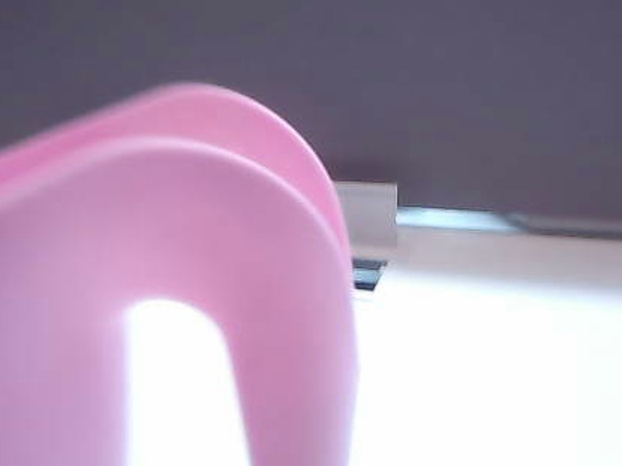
Query: Find the real distance, not the image one, between the spot at 45,77 and the spot at 496,42. Give it in inches.
Result: 17.2 inches.
Query: The spot at 507,23 is how far from the camera in inches?
Result: 21.7 inches.
Query: Work out how far the spot at 45,77 is from the camera's viewpoint. Give it in inches.
Result: 27.0 inches.
Query: Estimate the distance from the camera to the spot at 496,42. Give it in inches.
Result: 22.0 inches.
